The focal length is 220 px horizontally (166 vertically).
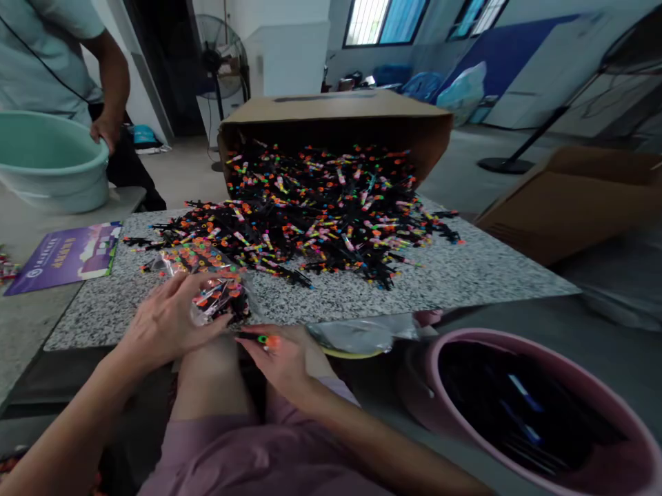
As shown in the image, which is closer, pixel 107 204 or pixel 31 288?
pixel 31 288

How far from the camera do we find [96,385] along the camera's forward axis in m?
0.135

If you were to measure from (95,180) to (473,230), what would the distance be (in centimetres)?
115.1

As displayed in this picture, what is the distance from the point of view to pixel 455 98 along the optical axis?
12.149 feet

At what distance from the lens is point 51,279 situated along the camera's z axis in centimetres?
34.4

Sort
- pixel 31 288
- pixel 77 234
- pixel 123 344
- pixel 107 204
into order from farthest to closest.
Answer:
1. pixel 107 204
2. pixel 77 234
3. pixel 31 288
4. pixel 123 344

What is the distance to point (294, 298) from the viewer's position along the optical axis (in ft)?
1.542

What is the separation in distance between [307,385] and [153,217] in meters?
0.765

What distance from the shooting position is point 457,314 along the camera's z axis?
3.435 feet

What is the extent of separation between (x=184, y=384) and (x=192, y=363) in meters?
0.047

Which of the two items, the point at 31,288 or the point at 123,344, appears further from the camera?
the point at 31,288

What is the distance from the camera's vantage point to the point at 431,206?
0.892m

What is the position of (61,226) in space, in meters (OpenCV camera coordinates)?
(-0.901, -0.099, 0.474)

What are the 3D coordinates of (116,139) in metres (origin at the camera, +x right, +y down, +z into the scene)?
(-0.665, -0.465, 0.499)

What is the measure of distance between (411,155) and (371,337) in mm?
667

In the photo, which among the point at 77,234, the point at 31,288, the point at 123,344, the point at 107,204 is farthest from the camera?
the point at 107,204

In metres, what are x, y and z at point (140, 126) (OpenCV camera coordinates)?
(-2.265, -2.000, 2.024)

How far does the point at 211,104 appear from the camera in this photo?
1572 millimetres

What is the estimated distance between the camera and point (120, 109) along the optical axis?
19.36 inches

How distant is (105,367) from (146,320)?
6.2 cm

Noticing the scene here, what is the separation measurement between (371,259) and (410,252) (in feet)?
0.464

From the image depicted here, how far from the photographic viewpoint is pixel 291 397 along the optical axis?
0.274 meters
